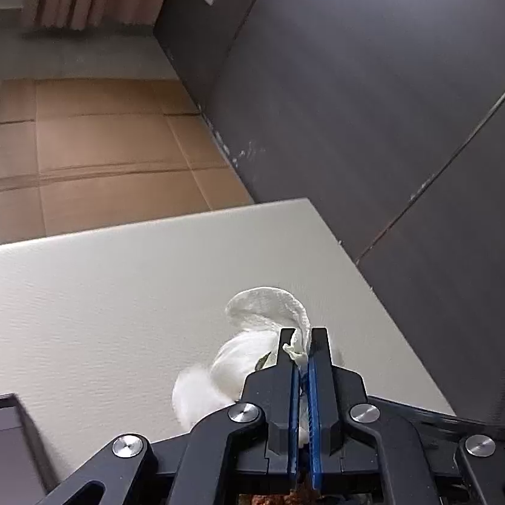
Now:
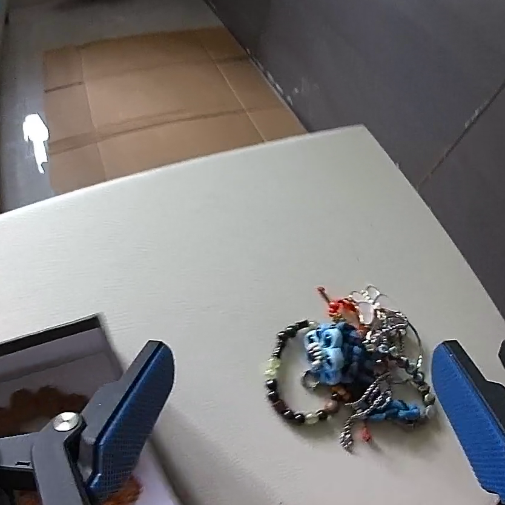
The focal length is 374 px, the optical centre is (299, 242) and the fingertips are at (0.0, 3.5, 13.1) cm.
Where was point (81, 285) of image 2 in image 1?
[1, 351]
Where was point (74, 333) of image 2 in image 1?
out of view
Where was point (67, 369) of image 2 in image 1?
out of view
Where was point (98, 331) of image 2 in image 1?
[12, 410]
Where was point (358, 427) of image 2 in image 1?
out of view
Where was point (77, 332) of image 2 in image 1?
out of view
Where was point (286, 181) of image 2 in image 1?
[222, 254]
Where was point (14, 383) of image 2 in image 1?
out of view
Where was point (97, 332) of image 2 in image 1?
[11, 410]
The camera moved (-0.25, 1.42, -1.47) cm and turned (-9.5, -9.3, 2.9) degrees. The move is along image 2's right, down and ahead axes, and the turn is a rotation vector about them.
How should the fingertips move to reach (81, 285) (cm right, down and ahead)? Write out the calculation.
Match in image 1: (1, 351)
Lens distortion: too large to triangulate
Depth by eye: about 20.8 cm
Right of the camera: about -13.9 cm
Down from the camera: about 2.7 cm
From the fingertips = (right, down, depth) - fingertips = (-13.9, 2.7, 20.8) - (0.0, 3.5, 13.1) = (-13.9, -0.8, 7.7) cm
Is that point where the fingertips would close? no
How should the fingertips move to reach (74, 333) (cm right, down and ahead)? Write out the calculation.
Match in image 1: out of view, so can't triangulate
Depth by eye: about 14.8 cm
Right of the camera: about -10.5 cm
Down from the camera: about 4.2 cm
From the fingertips = (right, down, depth) - fingertips = (-10.5, 4.2, 14.8) - (0.0, 3.5, 13.1) = (-10.5, 0.7, 1.7) cm
Is that point where the fingertips would close? no
